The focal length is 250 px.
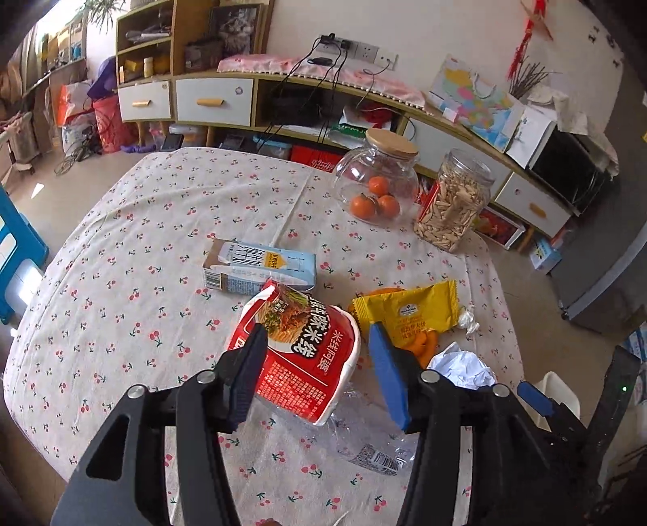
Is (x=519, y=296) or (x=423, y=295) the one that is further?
(x=519, y=296)

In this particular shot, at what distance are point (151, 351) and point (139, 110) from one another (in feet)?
3.917

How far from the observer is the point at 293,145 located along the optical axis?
891mm

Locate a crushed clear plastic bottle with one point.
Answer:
(372, 441)

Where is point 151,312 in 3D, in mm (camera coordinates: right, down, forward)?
(-186, 50, 229)

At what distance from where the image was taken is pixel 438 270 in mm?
350

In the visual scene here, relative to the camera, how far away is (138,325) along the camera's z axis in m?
0.215

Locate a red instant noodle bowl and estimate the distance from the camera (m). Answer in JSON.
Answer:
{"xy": [297, 352], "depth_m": 0.162}

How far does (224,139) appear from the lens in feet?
2.962

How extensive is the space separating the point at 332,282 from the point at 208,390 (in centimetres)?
24.3

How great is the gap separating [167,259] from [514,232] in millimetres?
1343

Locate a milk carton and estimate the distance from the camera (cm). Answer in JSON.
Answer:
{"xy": [259, 265], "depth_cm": 25.7}

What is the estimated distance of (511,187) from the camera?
2.501 feet

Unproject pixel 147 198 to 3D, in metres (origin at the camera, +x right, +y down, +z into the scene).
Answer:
(-0.277, -0.112, 0.324)

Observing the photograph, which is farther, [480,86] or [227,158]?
[480,86]

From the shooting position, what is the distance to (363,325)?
25.9cm

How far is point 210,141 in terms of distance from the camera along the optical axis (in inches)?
35.80

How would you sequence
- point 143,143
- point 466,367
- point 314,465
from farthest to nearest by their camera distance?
point 143,143, point 466,367, point 314,465

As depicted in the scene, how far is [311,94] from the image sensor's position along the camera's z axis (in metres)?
0.749

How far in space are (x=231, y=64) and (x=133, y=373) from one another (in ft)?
3.365
